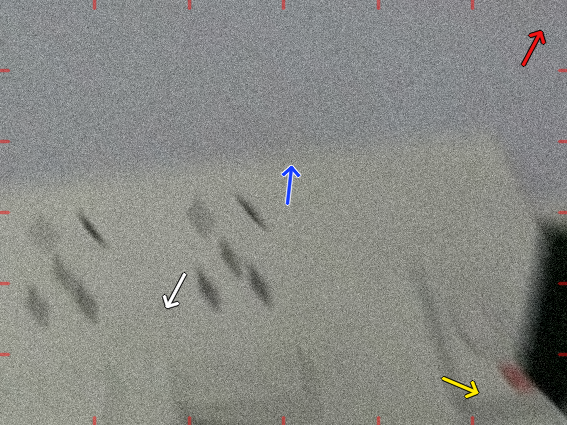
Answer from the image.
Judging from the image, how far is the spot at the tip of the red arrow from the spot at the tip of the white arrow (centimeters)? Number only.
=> 18.2
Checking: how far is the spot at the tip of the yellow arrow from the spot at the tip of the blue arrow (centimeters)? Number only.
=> 7.6
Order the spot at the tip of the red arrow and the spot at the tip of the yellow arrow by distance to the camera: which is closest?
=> spot at the tip of the yellow arrow
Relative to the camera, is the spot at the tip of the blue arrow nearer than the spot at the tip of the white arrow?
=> No.
